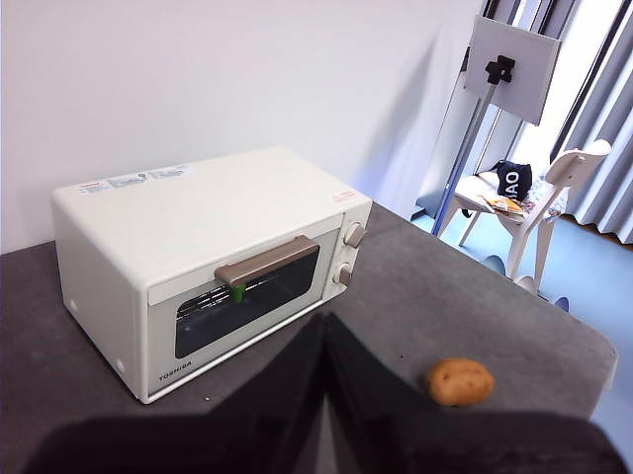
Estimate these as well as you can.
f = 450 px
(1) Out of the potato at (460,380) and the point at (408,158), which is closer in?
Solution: The potato at (460,380)
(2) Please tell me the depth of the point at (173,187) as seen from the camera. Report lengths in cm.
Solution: 57 centimeters
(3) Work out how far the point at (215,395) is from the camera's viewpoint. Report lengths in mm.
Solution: 563 millimeters
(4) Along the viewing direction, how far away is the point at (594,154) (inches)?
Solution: 67 inches
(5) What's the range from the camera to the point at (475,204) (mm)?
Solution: 2038 millimeters
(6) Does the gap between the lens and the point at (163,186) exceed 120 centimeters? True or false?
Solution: False
